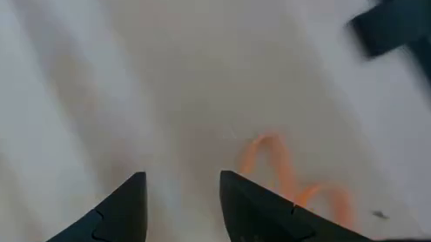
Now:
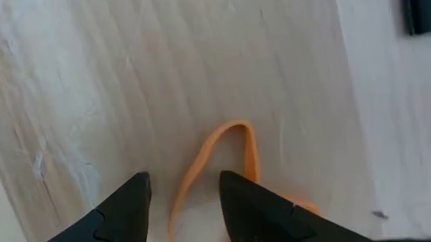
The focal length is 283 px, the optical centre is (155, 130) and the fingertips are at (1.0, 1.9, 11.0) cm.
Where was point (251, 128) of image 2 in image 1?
[277, 137]
